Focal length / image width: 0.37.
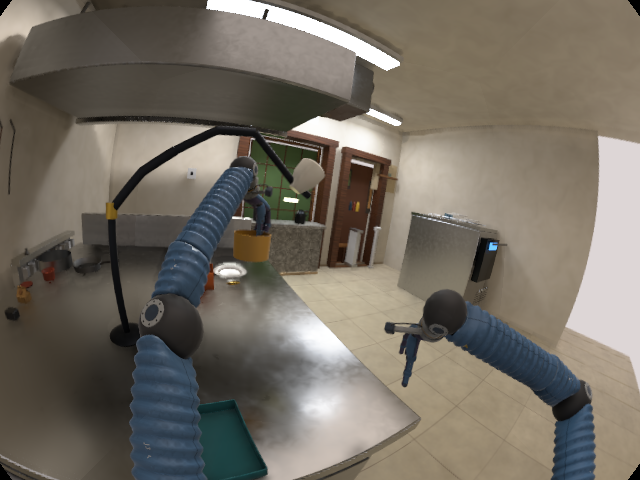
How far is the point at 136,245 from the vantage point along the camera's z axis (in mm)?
1846

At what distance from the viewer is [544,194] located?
8.309ft

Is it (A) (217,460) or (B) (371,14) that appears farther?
(B) (371,14)

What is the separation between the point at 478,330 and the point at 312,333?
2.927ft

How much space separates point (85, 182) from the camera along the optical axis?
6.408 feet

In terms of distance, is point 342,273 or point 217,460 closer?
point 217,460

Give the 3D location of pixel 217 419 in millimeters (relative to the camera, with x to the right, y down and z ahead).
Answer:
(-308, 540, 516)

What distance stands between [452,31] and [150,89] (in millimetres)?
2767

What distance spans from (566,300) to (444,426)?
3.005 meters

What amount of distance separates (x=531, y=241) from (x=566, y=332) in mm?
2171

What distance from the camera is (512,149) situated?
298.0cm

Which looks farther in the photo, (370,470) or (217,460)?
(370,470)

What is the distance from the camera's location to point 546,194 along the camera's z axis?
8.199 feet

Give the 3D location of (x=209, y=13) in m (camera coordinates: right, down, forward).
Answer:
(-0.680, -1.394, 0.847)

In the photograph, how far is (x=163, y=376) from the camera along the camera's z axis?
8.80 inches

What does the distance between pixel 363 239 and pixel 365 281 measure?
1.524 metres

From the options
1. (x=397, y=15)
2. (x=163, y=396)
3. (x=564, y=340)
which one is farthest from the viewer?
(x=564, y=340)

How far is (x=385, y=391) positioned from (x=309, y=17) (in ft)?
9.437

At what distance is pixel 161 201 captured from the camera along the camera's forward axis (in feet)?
10.991

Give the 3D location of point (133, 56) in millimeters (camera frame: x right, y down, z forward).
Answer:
(-1063, -1046, 737)

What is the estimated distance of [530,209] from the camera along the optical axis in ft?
9.142

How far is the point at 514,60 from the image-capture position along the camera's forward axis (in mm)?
1390

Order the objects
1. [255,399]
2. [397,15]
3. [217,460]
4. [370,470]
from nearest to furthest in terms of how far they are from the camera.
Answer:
[217,460], [255,399], [370,470], [397,15]
